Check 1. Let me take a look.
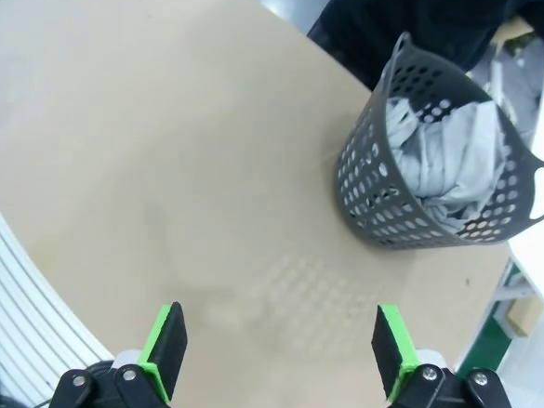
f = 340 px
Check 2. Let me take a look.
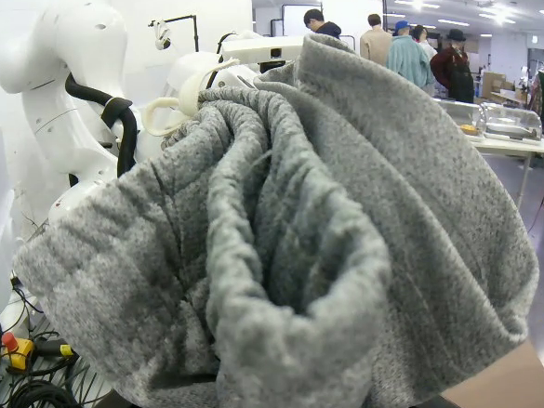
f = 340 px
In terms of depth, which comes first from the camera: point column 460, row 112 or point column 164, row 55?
point column 460, row 112
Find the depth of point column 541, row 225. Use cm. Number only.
224.6
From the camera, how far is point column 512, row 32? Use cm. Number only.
407.3
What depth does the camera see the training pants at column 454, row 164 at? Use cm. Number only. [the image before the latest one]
40.1
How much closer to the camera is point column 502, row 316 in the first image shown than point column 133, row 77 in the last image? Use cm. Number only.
102.0
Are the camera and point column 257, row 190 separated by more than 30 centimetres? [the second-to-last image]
Yes.
